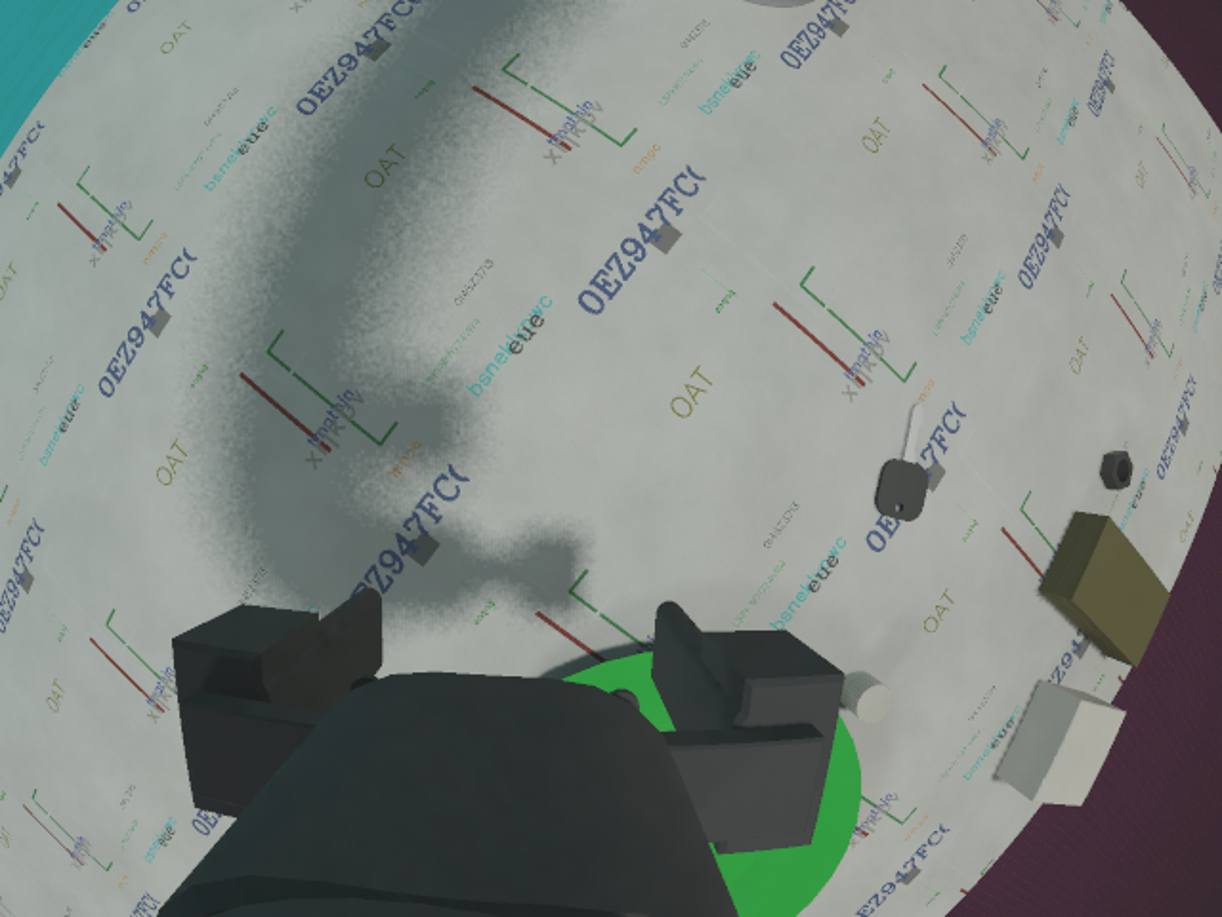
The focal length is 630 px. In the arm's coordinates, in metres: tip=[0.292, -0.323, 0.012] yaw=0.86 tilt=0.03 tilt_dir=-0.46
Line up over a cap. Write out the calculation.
Cap: at (865, 696)
Spot straight below the gripper: (526, 568)
Gap right in the picture ≈ 0.146 m
Gap up in the picture ≈ -0.051 m
Picture right, in the arm's axes = (cos(yaw), sin(yaw)) = (cos(0.86), sin(0.86)) = (0.652, 0.758)
Picture up, in the arm's axes = (-sin(yaw), cos(yaw)) = (-0.758, 0.652)
Move = gap right × picture right + gap up × picture up = 0.146 × (0.652, 0.758) + (-0.051) × (-0.758, 0.652) = (0.134, 0.077) m
Target = tip + move = (0.292, -0.323) + (0.134, 0.077) = (0.426, -0.246) m
Distance to move = √(0.134² + 0.077²) = 0.155 m
Lined up before moving (within 0.02 m)? 0.155 ≥ 0.02, so no
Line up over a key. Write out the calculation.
Key: at (904, 478)
Spot straight below the gripper: (526, 568)
Gap right in the picture ≈ 0.162 m
Gap up in the picture ≈ 0.042 m
Picture right, in the arm's axes = (cos(yaw), sin(yaw)) = (cos(0.86), sin(0.86)) = (0.652, 0.758)
Picture up, in the arm's axes = (-sin(yaw), cos(yaw)) = (-0.758, 0.652)
Move = gap right × picture right + gap up × picture up = 0.162 × (0.652, 0.758) + 0.042 × (-0.758, 0.652) = (0.074, 0.150) m
Target = tip + move = (0.292, -0.323) + (0.074, 0.150) = (0.366, -0.173) m
Distance to move = √(0.074² + 0.150²) = 0.167 m
Lined up before moving (within 0.02 m)? 0.167 ≥ 0.02, so no
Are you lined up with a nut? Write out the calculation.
Nut: at (1116, 470)
Spot straight below the gripper: (526, 568)
Gap right in the picture ≈ 0.309 m
Gap up in the picture ≈ 0.049 m
Picture right, in the arm's axes = (cos(yaw), sin(yaw)) = (cos(0.86), sin(0.86)) = (0.652, 0.758)
Picture up, in the arm's axes = (-sin(yaw), cos(yaw)) = (-0.758, 0.652)
Move = gap right × picture right + gap up × picture up = 0.309 × (0.652, 0.758) + 0.049 × (-0.758, 0.652) = (0.164, 0.266) m
Target = tip + move = (0.292, -0.323) + (0.164, 0.266) = (0.456, -0.057) m
Distance to move = √(0.164² + 0.266²) = 0.312 m
Lined up (within 0.02 m)? 0.312 ≥ 0.02, so no
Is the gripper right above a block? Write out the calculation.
Block: at (1060, 746)
Spot straight below the gripper: (526, 568)
Gap right in the picture ≈ 0.269 m
Gap up in the picture ≈ -0.088 m
Picture right, in the arm's axes = (cos(yaw), sin(yaw)) = (cos(0.86), sin(0.86)) = (0.652, 0.758)
Picture up, in the arm's axes = (-sin(yaw), cos(yaw)) = (-0.758, 0.652)
Move = gap right × picture right + gap up × picture up = 0.269 × (0.652, 0.758) + (-0.088) × (-0.758, 0.652) = (0.242, 0.147) m
Target = tip + move = (0.292, -0.323) + (0.242, 0.147) = (0.534, -0.176) m
Distance to move = √(0.242² + 0.147²) = 0.283 m
Lined up (within 0.02 m)? 0.283 ≥ 0.02, so no
